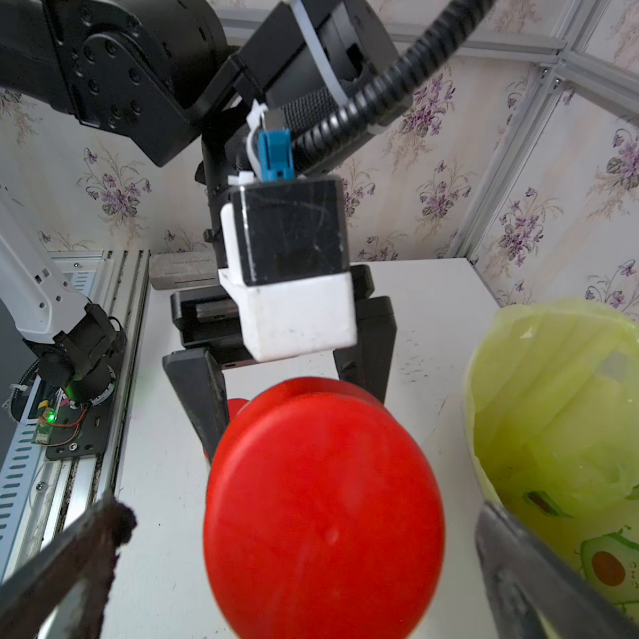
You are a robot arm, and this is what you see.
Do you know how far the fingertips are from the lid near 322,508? roughly 0.8 cm
